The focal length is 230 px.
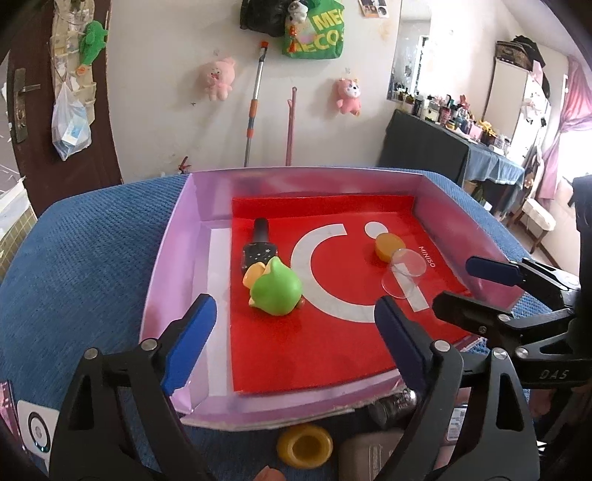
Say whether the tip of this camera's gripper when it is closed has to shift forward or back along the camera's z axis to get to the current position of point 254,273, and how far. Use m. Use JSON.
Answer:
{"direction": "forward", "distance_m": 0.047}

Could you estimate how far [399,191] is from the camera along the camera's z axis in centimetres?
29.8

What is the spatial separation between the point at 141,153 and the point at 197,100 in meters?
0.47

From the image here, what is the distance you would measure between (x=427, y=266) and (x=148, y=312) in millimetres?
278

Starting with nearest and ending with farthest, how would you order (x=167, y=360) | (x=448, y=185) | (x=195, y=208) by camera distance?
1. (x=167, y=360)
2. (x=195, y=208)
3. (x=448, y=185)

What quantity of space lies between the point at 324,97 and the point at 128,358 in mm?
1442

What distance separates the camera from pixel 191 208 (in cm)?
22.6

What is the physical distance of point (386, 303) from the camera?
0.323 ft

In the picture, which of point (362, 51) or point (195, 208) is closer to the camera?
point (195, 208)

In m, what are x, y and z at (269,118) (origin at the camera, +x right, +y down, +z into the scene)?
(-0.139, -0.678, 1.186)

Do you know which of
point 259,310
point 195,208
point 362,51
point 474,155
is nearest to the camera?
point 259,310

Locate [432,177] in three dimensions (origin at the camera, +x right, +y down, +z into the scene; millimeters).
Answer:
(342, -147, 479)

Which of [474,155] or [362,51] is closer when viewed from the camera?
[474,155]

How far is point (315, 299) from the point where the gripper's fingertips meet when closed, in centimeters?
7.7

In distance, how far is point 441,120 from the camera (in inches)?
50.35

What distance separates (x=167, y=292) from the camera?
0.450 ft

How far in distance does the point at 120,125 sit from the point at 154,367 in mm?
1463

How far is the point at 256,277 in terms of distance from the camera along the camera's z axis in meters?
0.18

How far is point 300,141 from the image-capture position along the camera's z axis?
133.5 centimetres

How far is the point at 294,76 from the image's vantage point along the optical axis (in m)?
1.05

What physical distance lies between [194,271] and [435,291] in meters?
0.26

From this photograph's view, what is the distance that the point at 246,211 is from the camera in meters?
0.27

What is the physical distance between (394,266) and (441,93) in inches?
77.31

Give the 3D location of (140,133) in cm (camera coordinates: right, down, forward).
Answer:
(-89.3, -59.6, 101.0)

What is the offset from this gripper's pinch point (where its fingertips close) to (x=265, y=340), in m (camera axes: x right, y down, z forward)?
(-0.022, 0.047, 0.035)

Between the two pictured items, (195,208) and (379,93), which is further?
(379,93)

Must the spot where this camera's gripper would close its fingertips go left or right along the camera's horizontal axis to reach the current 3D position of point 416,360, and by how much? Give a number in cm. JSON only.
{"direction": "right", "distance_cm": 4.4}
